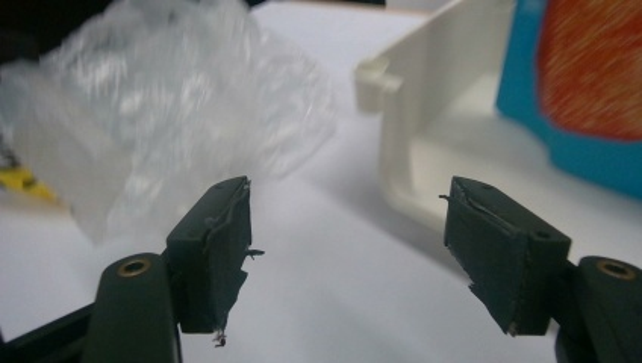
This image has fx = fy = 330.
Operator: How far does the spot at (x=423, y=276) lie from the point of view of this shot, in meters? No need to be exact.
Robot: That's 0.18 meters.
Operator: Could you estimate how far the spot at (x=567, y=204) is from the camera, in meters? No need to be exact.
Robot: Roughly 0.19 meters.
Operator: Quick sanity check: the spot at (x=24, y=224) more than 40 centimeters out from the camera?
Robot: No
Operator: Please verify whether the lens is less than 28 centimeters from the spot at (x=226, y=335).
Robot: Yes
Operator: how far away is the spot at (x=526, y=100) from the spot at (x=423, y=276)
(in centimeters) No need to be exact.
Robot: Estimated: 15 centimeters.
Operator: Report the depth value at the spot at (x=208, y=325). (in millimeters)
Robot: 73 millimeters from the camera.
